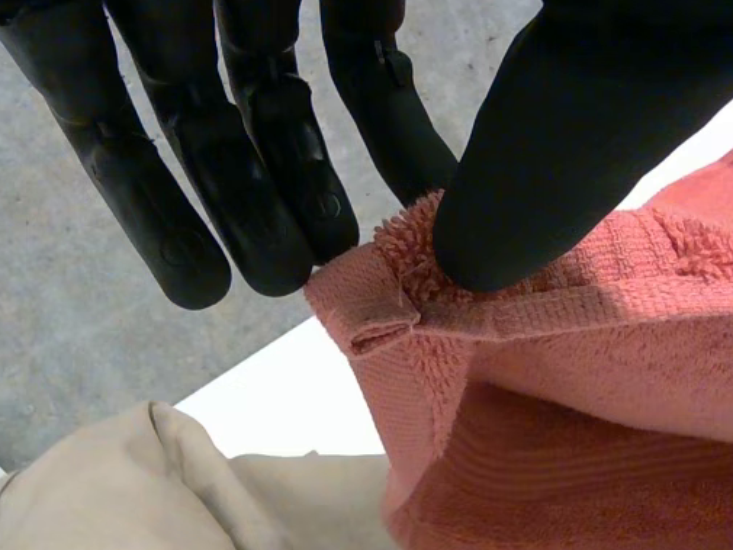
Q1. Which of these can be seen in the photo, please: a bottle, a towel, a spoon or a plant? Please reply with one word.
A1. Towel

Q2. Depth check: which is nearer the camera, the surface at x=235, y=327 or the beige garment at x=95, y=542?
A2. the beige garment at x=95, y=542

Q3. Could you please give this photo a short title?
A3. Robot hand gripping cloth corner

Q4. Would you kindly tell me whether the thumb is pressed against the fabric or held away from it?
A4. Pressed against the fabric

